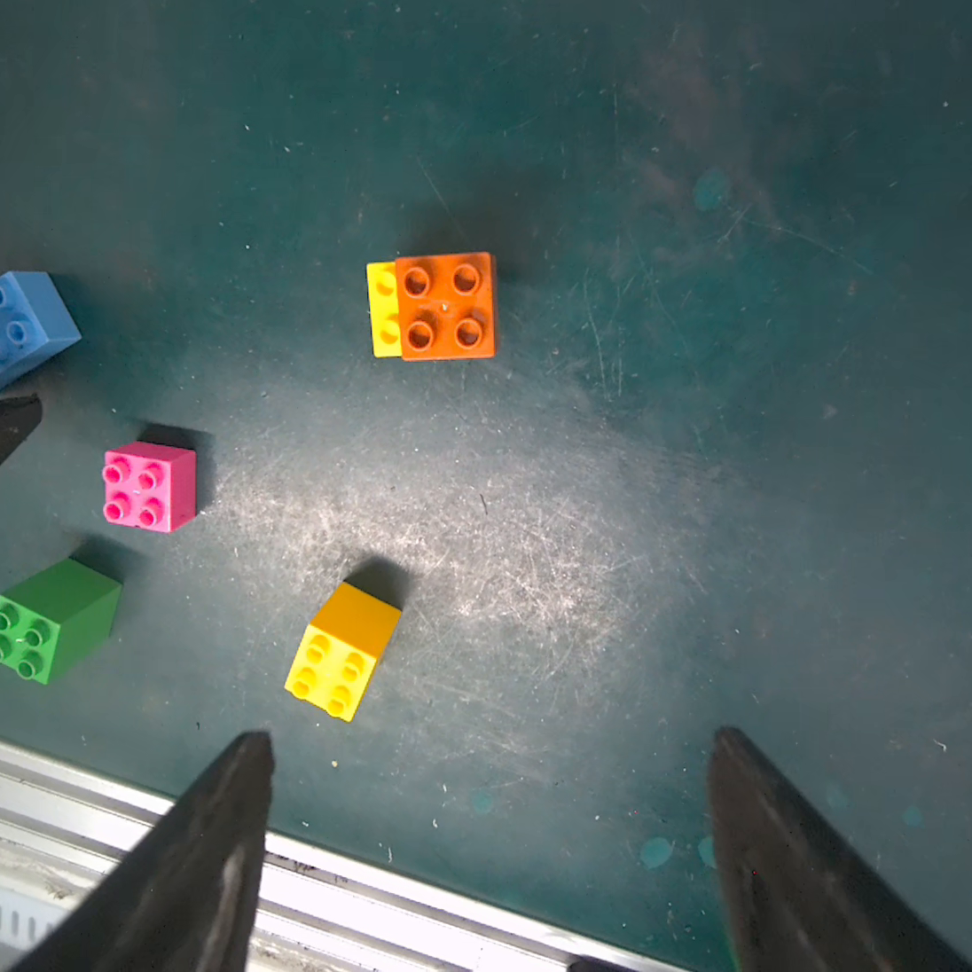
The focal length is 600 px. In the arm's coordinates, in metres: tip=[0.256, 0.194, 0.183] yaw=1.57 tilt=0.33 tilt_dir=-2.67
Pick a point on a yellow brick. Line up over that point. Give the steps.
Yellow brick: at (380, 312)
Spot straight below the gripper: (531, 487)
Gap right in the image ~ -0.054 m
Gap up in the image ~ 0.070 m
Image right, in the arm's axes = (cos(yaw), sin(yaw)) = (cos(1.57), sin(1.57)) = (0.001, 1.000)
Image up, in the arm's axes = (-sin(yaw), cos(yaw)) = (-1.000, 0.001)
Move = gap right * image right + gap up * image up = -0.054 * (0.001, 1.000) + 0.070 * (-1.000, 0.001) = (-0.070, -0.054) m
Target = tip + move = (0.256, 0.194) + (-0.070, -0.054) = (0.186, 0.140) m
Length of the move = sqrt((-0.070)**2 + (-0.054)**2) = 0.088 m
Already lined up (within 0.02 m)? 0.088 >= 0.02, so no
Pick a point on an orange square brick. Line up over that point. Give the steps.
Orange square brick: at (444, 305)
Spot straight below the gripper: (531, 487)
Gap right in the image ~ -0.027 m
Gap up in the image ~ 0.072 m
Image right, in the arm's axes = (cos(yaw), sin(yaw)) = (cos(1.57), sin(1.57)) = (0.001, 1.000)
Image up, in the arm's axes = (-sin(yaw), cos(yaw)) = (-1.000, 0.001)
Move = gap right * image right + gap up * image up = -0.027 * (0.001, 1.000) + 0.072 * (-1.000, 0.001) = (-0.072, -0.027) m
Target = tip + move = (0.256, 0.194) + (-0.072, -0.027) = (0.184, 0.167) m
Length of the move = sqrt((-0.072)**2 + (-0.027)**2) = 0.077 m
Already lined up (within 0.02 m)? 0.077 >= 0.02, so no
